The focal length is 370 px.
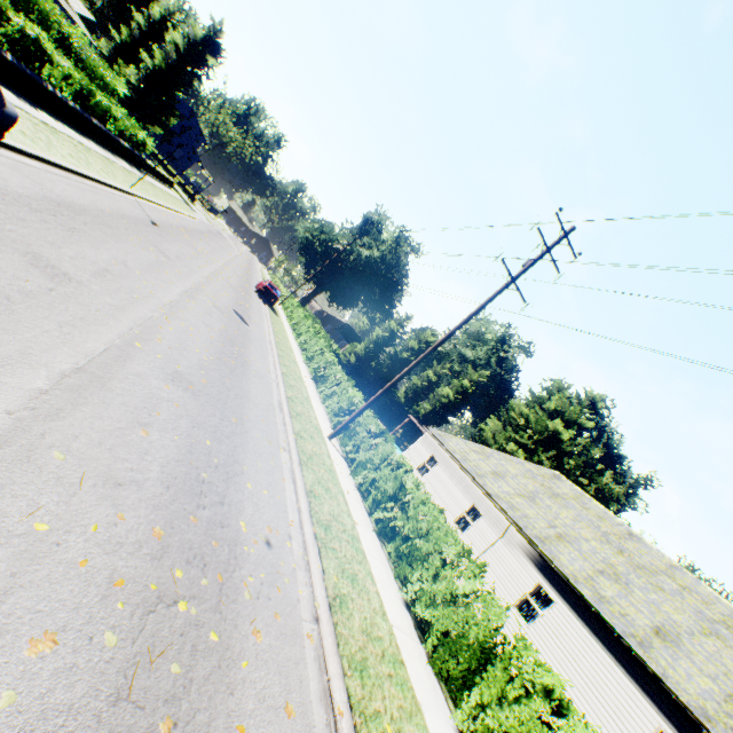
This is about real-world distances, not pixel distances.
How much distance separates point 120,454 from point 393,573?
697 centimetres

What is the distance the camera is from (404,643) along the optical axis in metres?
6.59

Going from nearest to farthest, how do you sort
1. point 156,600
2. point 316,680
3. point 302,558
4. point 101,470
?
1. point 156,600
2. point 101,470
3. point 316,680
4. point 302,558

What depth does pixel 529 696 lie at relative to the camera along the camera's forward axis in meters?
5.70

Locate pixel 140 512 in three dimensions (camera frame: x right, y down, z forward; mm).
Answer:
(-2363, 1525, 3828)

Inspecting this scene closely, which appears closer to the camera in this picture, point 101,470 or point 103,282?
point 101,470

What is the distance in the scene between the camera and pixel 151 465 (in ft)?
14.8

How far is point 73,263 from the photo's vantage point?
6652 millimetres

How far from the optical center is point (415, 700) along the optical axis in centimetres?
548

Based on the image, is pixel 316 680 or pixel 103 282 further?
pixel 103 282

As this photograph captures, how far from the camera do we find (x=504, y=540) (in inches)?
681

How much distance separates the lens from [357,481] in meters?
11.7

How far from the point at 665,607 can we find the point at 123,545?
18976mm

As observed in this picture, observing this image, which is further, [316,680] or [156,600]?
[316,680]

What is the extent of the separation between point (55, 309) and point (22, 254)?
3.88ft

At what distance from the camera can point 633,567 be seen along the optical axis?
52.4 feet

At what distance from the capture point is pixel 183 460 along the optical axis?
512 centimetres

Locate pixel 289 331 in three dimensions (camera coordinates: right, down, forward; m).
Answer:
(-6.35, -2.87, 30.09)

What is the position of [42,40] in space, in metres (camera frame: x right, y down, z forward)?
(-10.60, -10.68, 12.01)

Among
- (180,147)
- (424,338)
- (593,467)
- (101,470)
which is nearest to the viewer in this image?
(101,470)

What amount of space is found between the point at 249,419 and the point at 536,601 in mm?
14489

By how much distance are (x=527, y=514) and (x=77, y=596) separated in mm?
19244

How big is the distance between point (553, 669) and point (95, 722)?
15.9 meters
